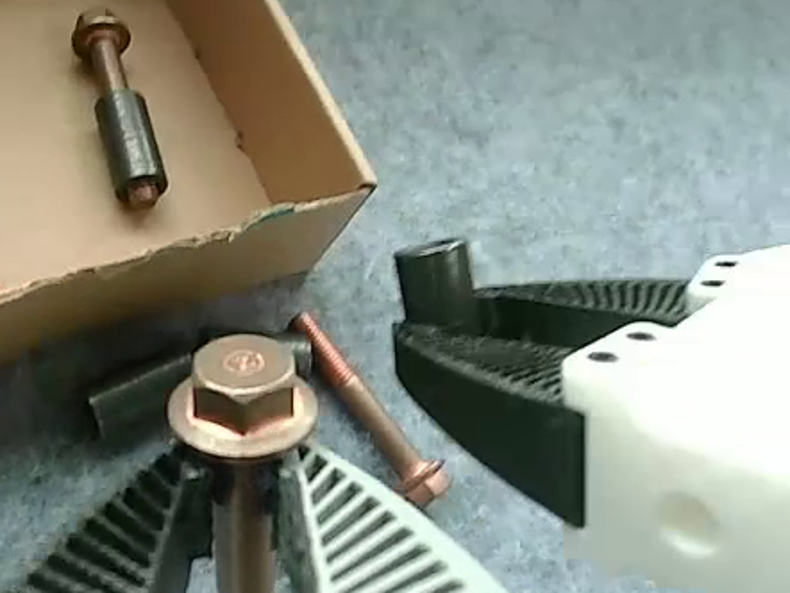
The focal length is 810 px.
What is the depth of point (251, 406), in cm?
11.4
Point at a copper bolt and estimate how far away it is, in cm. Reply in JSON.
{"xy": [426, 481], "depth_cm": 25.3}
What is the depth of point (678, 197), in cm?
37.0
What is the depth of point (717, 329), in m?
0.142
